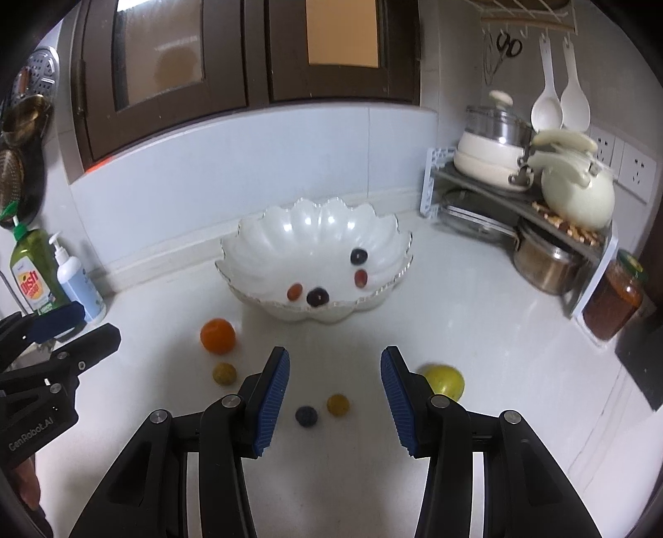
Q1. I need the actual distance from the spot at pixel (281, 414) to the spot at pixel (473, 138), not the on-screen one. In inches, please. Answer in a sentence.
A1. The straight-line distance between the spot at pixel (281, 414) and the spot at pixel (473, 138) is 20.5 in.

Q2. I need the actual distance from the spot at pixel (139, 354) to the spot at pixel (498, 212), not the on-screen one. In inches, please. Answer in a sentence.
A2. The straight-line distance between the spot at pixel (139, 354) and the spot at pixel (498, 212) is 29.2 in.

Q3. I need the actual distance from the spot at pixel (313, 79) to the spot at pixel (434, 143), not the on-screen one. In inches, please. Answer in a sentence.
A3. The straight-line distance between the spot at pixel (313, 79) and the spot at pixel (434, 143) is 12.1 in.

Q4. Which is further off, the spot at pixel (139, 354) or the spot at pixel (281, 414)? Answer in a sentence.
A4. Between the spot at pixel (139, 354) and the spot at pixel (281, 414), the one lying at greater depth is the spot at pixel (139, 354).

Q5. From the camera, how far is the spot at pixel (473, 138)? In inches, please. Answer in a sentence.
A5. The spot at pixel (473, 138) appears at a camera distance of 14.1 in.

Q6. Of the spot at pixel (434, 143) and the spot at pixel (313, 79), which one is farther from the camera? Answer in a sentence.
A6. Between the spot at pixel (313, 79) and the spot at pixel (434, 143), the object deeper in the scene is the spot at pixel (434, 143).

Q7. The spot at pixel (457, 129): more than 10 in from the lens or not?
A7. Yes

